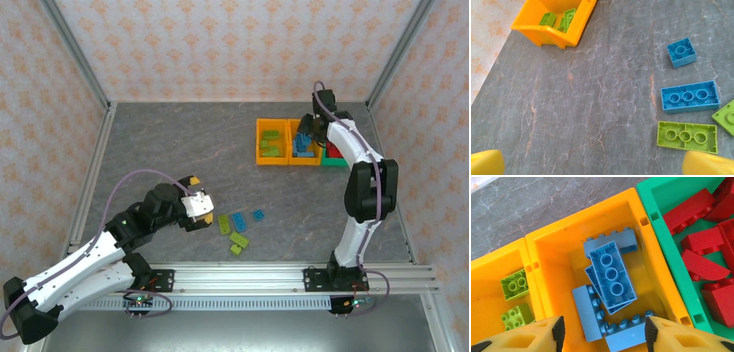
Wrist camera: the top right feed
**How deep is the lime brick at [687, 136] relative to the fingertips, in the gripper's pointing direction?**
Approximately 10.6 centimetres

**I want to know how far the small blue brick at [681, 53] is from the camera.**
Approximately 25.7 centimetres

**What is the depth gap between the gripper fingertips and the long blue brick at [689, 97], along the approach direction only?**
Approximately 14.1 centimetres

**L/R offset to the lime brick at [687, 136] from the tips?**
Right: 11.5 centimetres

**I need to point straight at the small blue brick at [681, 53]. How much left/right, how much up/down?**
Right: 12.6 centimetres / up: 0.9 centimetres

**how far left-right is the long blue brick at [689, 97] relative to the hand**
Right: 12.7 centimetres

